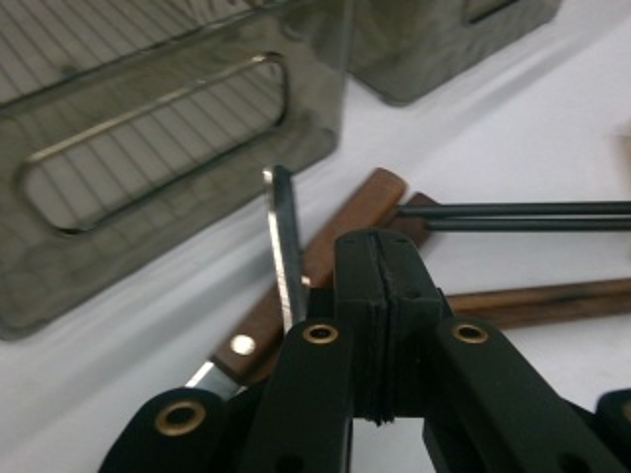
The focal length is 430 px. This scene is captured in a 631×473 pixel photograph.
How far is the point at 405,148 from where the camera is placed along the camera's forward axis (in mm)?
199

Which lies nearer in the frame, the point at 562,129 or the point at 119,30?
the point at 562,129

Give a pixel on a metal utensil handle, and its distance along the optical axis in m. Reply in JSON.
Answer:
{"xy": [280, 245], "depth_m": 0.146}

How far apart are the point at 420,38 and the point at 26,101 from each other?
0.152 m

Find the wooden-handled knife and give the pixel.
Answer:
(328, 259)

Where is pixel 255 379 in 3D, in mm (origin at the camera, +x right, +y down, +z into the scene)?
(-18, 44, 132)

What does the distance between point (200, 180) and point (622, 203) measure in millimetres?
153

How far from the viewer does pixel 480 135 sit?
0.671 ft

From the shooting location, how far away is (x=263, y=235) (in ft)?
0.558

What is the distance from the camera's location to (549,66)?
0.238 metres

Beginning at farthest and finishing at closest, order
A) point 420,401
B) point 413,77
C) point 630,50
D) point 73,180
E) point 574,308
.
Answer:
point 630,50 > point 413,77 > point 73,180 > point 574,308 > point 420,401

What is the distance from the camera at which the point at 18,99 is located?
9.5cm

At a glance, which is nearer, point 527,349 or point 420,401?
point 420,401

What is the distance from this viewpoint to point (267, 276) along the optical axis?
0.160m

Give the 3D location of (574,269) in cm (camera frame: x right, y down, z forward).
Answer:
(10.2, 1.3, 16.3)

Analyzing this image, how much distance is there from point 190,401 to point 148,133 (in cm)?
16.9

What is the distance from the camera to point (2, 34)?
0.793 ft

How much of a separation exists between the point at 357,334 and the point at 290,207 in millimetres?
84

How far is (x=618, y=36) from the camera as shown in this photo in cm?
25.7
